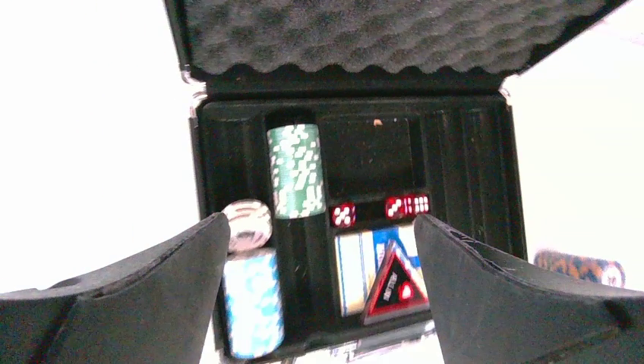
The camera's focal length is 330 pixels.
Align with the pale chip at (247, 224): left or right?
Left.

Which direction, left or right, aligns the end effector with the card box at (354, 272)?
Right.

How much does the wrist need to advance for the fingertips to be even with the card box at (354, 272)?
~3 cm.

Project the fingertip-to-pale chip at (247, 224) vector onto the approach axis: how long is it?
~5 cm.

